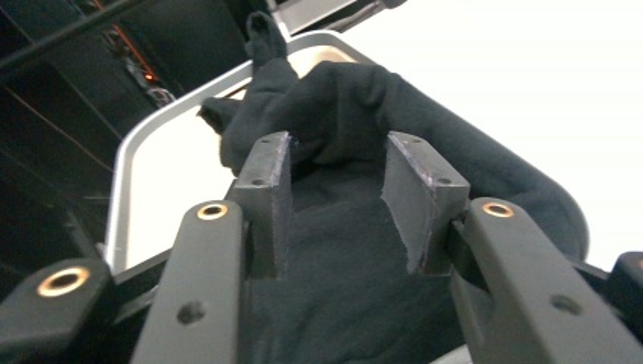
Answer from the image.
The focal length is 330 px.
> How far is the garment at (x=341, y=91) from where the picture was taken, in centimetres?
21 cm.
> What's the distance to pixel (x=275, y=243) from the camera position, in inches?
3 in.
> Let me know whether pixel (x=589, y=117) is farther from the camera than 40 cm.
No.
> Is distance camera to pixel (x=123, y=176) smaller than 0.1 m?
No.
